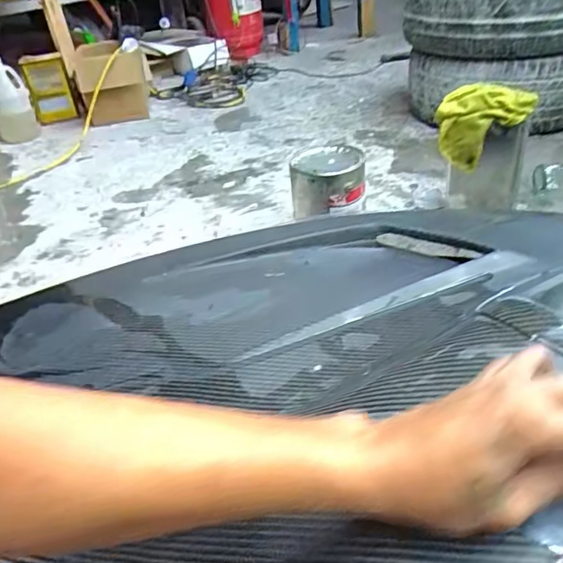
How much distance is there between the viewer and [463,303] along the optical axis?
544 millimetres

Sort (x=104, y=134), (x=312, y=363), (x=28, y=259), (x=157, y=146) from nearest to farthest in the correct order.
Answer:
(x=312, y=363) → (x=28, y=259) → (x=157, y=146) → (x=104, y=134)

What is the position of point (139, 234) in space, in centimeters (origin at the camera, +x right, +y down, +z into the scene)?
(-36.7, -12.2, 140.0)

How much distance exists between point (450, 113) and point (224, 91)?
1550 mm

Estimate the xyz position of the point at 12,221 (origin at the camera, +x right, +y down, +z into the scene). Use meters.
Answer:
(-0.754, -0.169, 1.516)

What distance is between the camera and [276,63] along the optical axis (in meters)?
2.727

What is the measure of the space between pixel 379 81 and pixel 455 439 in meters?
2.361

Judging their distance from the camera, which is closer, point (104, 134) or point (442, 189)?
point (442, 189)

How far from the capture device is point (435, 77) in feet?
5.709

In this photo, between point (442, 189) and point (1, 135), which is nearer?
point (442, 189)

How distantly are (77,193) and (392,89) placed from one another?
1.367m

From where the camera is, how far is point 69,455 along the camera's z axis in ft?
0.821

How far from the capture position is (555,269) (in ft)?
1.899

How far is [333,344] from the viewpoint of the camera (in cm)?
51.9

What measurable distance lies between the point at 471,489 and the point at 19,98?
2270 mm

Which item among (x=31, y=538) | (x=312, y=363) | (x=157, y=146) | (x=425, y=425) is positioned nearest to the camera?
(x=31, y=538)

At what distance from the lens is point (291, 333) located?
53.9cm

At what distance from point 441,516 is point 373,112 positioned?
1914 mm

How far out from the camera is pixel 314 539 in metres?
0.344

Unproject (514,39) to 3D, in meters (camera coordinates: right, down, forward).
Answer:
(0.666, -0.693, 1.551)

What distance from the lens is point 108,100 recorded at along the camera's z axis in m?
2.195

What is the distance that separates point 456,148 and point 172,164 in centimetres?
94.9

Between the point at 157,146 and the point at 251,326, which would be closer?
the point at 251,326
